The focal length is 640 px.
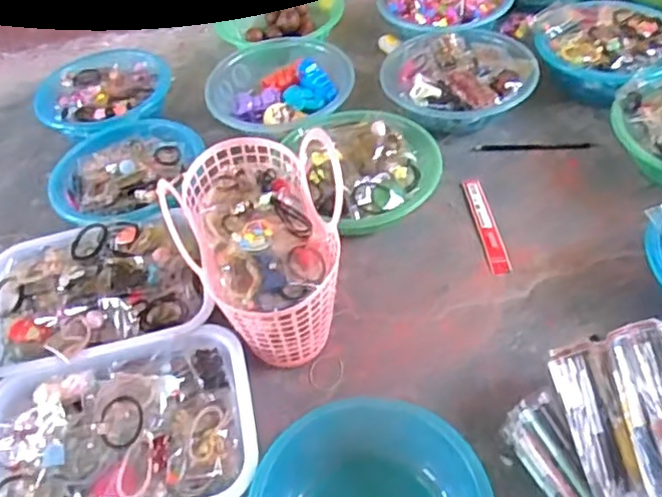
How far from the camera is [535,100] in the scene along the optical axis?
1052 millimetres

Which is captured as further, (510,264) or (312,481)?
(510,264)

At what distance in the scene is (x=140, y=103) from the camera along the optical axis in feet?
3.50

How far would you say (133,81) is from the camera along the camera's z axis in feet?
3.57

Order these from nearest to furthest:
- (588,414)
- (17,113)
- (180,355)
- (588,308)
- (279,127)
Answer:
1. (588,414)
2. (180,355)
3. (588,308)
4. (279,127)
5. (17,113)

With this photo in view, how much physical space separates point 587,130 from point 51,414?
2.858 ft

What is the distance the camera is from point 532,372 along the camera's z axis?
0.75 meters

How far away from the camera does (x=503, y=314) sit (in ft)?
2.63

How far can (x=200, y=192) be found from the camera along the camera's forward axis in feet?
2.60

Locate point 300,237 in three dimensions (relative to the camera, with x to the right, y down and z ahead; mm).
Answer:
(-35, -12, 725)

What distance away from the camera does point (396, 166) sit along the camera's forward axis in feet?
2.94

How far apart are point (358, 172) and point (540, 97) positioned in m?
0.38

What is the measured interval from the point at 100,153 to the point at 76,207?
105 mm

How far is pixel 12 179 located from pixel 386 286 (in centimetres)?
65.5

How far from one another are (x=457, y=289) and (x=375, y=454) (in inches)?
10.32

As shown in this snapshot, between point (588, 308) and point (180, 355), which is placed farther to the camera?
point (588, 308)

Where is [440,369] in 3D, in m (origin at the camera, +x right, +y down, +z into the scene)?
(0.132, 0.145, 0.767)

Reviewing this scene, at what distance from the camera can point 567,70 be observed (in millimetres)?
999

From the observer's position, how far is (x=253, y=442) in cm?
65.4

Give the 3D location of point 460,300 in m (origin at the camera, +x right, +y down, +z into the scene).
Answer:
(0.167, 0.066, 0.821)

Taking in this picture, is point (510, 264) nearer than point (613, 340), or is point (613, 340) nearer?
point (613, 340)

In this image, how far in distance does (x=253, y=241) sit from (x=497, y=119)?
1.701ft

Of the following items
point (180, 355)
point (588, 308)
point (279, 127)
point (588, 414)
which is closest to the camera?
point (588, 414)
